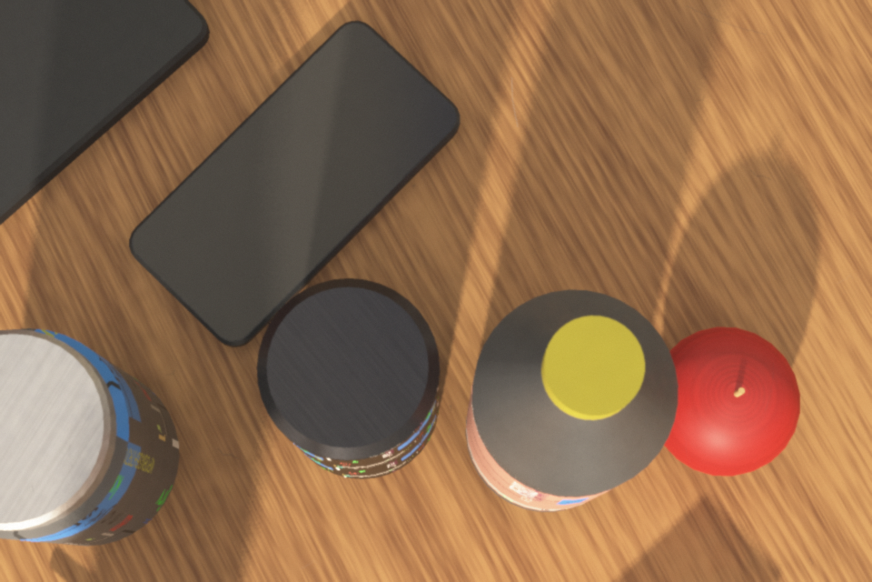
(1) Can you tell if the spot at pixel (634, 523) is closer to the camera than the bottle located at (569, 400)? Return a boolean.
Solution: false
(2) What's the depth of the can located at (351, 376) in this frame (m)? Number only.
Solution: 0.578
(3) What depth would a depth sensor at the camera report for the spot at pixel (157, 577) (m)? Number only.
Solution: 0.685
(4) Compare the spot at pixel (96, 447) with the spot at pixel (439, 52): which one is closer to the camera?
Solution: spot at pixel (96, 447)
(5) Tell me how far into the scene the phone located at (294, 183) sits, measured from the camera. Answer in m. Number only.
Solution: 0.707
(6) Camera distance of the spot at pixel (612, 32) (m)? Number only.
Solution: 0.727
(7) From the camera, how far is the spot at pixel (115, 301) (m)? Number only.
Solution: 0.706
